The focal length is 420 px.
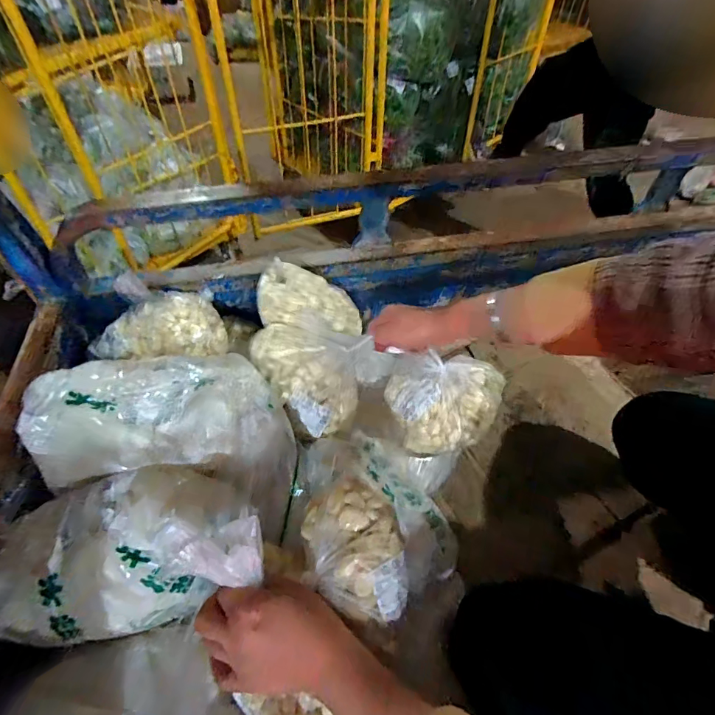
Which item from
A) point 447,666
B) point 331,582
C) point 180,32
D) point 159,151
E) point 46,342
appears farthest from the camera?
point 159,151

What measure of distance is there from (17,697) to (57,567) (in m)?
0.099

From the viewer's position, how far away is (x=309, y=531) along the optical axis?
43.6cm

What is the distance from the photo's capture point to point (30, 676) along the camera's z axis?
0.373 m

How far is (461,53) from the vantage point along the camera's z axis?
1546 mm

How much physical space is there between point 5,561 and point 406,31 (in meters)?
1.647

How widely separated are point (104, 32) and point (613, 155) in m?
1.303

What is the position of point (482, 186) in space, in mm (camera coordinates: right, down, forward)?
(183, -251, 620)

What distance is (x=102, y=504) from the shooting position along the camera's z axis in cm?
40.6

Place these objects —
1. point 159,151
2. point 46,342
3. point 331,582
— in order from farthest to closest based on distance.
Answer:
1. point 159,151
2. point 46,342
3. point 331,582

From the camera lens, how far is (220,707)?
39.3 cm

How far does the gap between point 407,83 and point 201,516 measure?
160.2cm

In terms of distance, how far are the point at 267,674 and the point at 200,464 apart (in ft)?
0.657

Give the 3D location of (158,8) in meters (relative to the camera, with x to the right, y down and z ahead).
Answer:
(-0.561, -0.982, 1.190)

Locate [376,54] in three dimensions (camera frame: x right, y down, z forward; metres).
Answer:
(0.063, -1.019, 1.422)

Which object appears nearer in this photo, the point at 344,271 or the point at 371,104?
the point at 344,271

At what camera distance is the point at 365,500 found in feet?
1.422

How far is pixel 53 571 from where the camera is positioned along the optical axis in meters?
0.398

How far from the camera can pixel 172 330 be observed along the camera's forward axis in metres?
0.597

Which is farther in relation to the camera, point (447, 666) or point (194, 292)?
point (194, 292)

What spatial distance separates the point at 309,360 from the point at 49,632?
380mm

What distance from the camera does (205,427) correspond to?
17.77 inches

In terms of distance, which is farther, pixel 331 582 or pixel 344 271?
pixel 344 271
